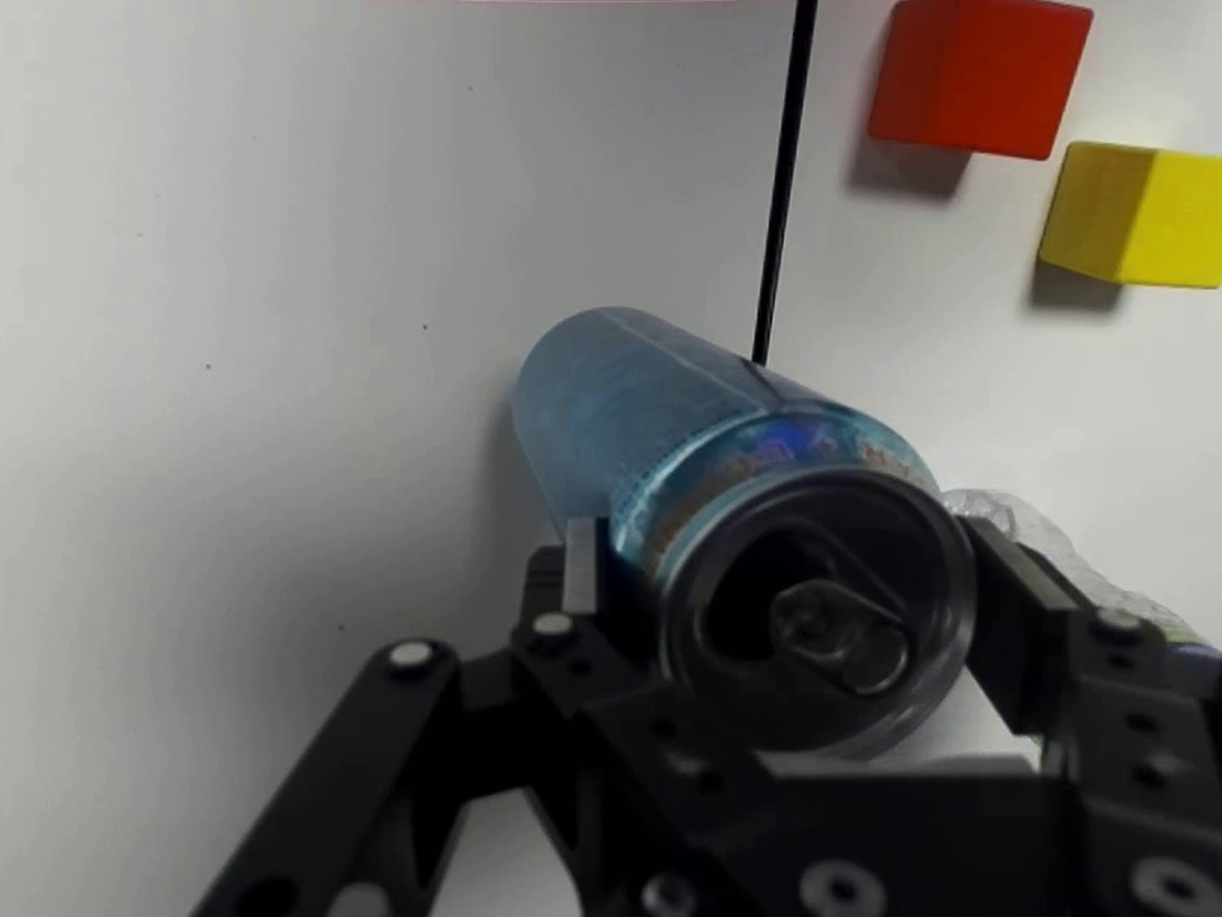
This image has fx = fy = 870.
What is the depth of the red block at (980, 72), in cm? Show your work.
Actual size ~ 6.5 cm
Endpoints: (884, 60), (1071, 84)
Apparent size = sqrt((1071 - 884)**2 + (84 - 60)**2) = 189 px
Distance from the camera = focal length * actual size / apparent size = 870 * 6.5 / 189 = 29.9 cm
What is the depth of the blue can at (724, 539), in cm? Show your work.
Actual size ~ 4.9 cm
Endpoints: (658, 627), (832, 400)
Apparent size = sqrt((832 - 658)**2 + (627 - 400)**2) = 286 px
Distance from the camera = focal length * actual size / apparent size = 870 * 4.9 / 286 = 14.9 cm
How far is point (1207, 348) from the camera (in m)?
0.42
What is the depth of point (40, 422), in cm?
33.9
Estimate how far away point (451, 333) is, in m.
0.35
